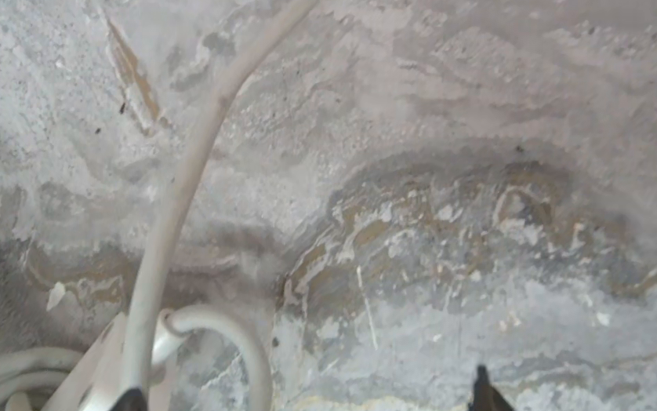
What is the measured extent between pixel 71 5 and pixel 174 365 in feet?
0.495

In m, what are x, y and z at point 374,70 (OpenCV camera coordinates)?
(0.016, -0.046, 0.185)

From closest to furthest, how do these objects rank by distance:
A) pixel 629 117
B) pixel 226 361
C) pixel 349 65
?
1. pixel 629 117
2. pixel 349 65
3. pixel 226 361

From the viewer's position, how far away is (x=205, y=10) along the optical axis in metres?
0.203

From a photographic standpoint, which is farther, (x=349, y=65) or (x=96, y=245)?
(x=96, y=245)

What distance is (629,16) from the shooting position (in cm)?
16.0

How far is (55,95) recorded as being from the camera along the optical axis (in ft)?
0.747

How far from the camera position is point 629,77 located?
0.529 ft

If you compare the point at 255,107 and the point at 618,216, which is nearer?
the point at 618,216

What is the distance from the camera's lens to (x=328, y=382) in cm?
19.6

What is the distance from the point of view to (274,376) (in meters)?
0.202

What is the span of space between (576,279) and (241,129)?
12.5 centimetres

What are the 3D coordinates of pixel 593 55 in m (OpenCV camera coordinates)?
(0.083, -0.045, 0.164)

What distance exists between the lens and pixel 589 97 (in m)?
0.165

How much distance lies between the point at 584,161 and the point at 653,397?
0.216 ft

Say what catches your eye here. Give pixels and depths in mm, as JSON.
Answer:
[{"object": "grey marble tabletop", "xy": [648, 63], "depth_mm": 159}]

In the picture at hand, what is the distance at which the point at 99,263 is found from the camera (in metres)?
0.224

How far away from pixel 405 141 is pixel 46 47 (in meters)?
0.168
